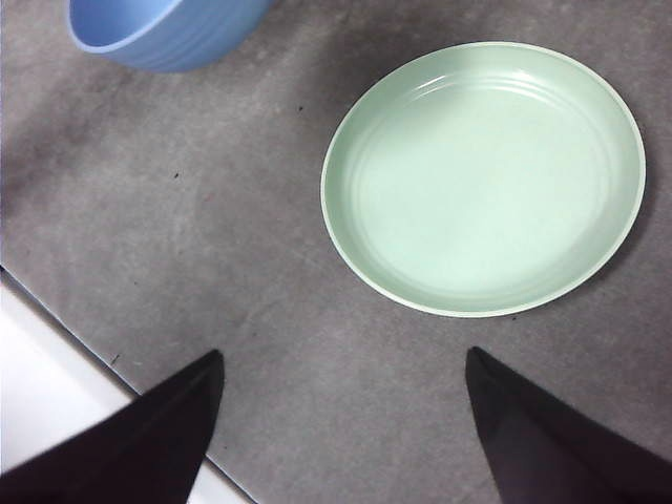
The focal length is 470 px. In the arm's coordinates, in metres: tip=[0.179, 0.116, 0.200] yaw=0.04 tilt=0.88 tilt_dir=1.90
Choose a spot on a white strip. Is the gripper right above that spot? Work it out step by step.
White strip: pixel (64, 420)
Spot straight below the gripper: (444, 432)
Error right in the image ≈ -0.274 m
Error up in the image ≈ 0.015 m
Image right, in the arm's axes = (cos(yaw), sin(yaw)) = (cos(0.04), sin(0.04)) = (0.999, 0.040)
Image up, in the arm's axes = (-sin(yaw), cos(yaw)) = (-0.040, 0.999)
Move = error right * image right + error up * image up = -0.274 * (0.999, 0.040) + 0.015 * (-0.040, 0.999) = (-0.274, 0.004) m
Target = tip + move = (0.179, 0.116) + (-0.274, 0.004) = (-0.095, 0.120) m
Distance to move = sqrt((-0.274)^2 + 0.004^2) = 0.274 m
Lined up (within 0.02 m)? 0.274 >= 0.02, so no
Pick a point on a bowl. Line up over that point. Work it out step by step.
Bowl: pixel (158, 32)
Spot straight below the gripper: (444, 432)
Error right in the image ≈ -0.102 m
Error up in the image ≈ 0.174 m
Image right, in the arm's axes = (cos(yaw), sin(yaw)) = (cos(0.04), sin(0.04)) = (0.999, 0.040)
Image up, in the arm's axes = (-sin(yaw), cos(yaw)) = (-0.040, 0.999)
Move = error right * image right + error up * image up = -0.102 * (0.999, 0.040) + 0.174 * (-0.040, 0.999) = (-0.109, 0.170) m
Target = tip + move = (0.179, 0.116) + (-0.109, 0.170) = (0.070, 0.286) m
Distance to move = sqrt((-0.109)^2 + 0.170^2) = 0.202 m
Lined up before moving (within 0.02 m)? 0.202 >= 0.02, so no
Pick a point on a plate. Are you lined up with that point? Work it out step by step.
Plate: pixel (483, 179)
Spot straight below the gripper: (444, 432)
Error right in the image ≈ 0.042 m
Error up in the image ≈ 0.161 m
Image right, in the arm's axes = (cos(yaw), sin(yaw)) = (cos(0.04), sin(0.04)) = (0.999, 0.040)
Image up, in the arm's axes = (-sin(yaw), cos(yaw)) = (-0.040, 0.999)
Move = error right * image right + error up * image up = 0.042 * (0.999, 0.040) + 0.161 * (-0.040, 0.999) = (0.036, 0.163) m
Target = tip + move = (0.179, 0.116) + (0.036, 0.163) = (0.215, 0.279) m
Distance to move = sqrt(0.036^2 + 0.163^2) = 0.167 m
Lined up (within 0.02 m)? 0.167 >= 0.02, so no
